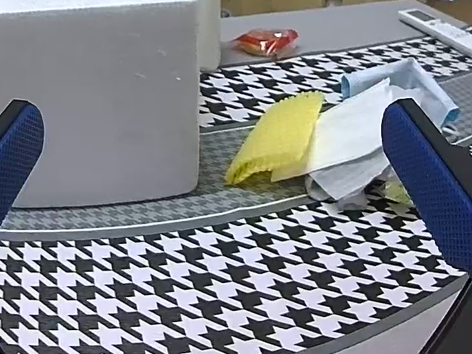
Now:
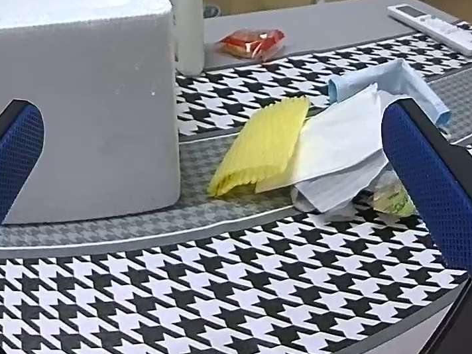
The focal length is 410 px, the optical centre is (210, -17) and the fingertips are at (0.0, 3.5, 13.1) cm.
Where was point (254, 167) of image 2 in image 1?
[270, 155]
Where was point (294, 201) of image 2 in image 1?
[308, 190]
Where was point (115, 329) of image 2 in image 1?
[132, 309]
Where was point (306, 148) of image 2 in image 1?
[321, 139]
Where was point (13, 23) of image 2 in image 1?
[46, 6]
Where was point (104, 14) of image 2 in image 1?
[134, 1]
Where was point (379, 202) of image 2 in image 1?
[390, 190]
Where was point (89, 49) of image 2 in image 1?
[113, 37]
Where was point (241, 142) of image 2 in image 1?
[257, 133]
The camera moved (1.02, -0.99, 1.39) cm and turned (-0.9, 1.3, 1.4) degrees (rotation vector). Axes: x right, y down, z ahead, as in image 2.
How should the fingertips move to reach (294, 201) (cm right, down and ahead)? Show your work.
Same point in image 1: (308, 190)
Lens distortion: too large to triangulate
Depth: about 27.1 cm
Right of the camera: about 6.2 cm
Down from the camera: about 16.4 cm
Offset = (right, down, depth) - fingertips = (6.2, 16.4, 27.1) - (0.0, 3.5, 13.1) = (6.2, 12.9, 14.0) cm
Between the fingers? no
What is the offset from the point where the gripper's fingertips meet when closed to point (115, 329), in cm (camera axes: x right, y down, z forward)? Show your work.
Same point in image 1: (132, 309)
Lens distortion: too large to triangulate
Depth: about 17.1 cm
Right of the camera: about -5.6 cm
Down from the camera: about 20.3 cm
Offset = (right, down, depth) - fingertips = (-5.6, 20.3, 17.1) - (0.0, 3.5, 13.1) = (-5.6, 16.8, 4.0) cm
Between the fingers? no
